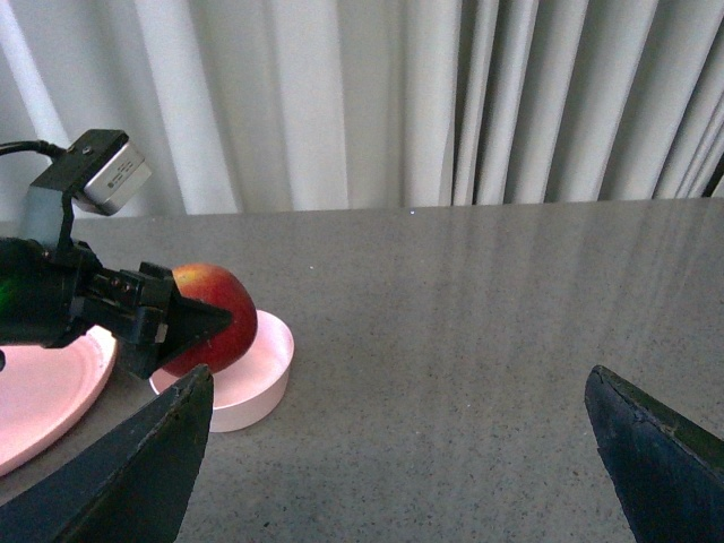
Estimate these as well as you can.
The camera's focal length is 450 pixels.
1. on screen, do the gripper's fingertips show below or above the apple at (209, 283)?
Below
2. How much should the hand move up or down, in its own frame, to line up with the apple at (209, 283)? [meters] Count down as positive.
0.105
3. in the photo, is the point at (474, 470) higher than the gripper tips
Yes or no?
No
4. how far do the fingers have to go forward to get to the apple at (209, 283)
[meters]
0.217
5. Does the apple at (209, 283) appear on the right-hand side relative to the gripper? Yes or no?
No
